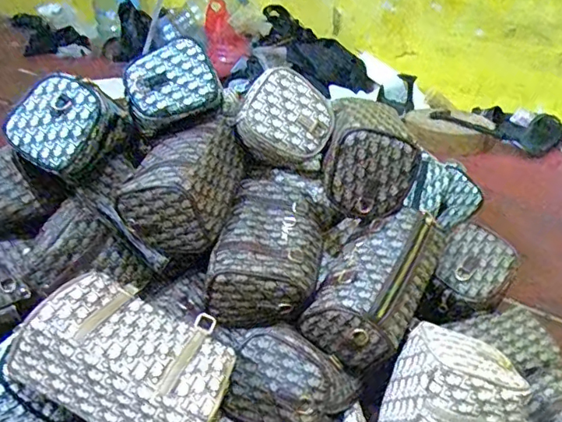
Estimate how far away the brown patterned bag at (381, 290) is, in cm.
76.4
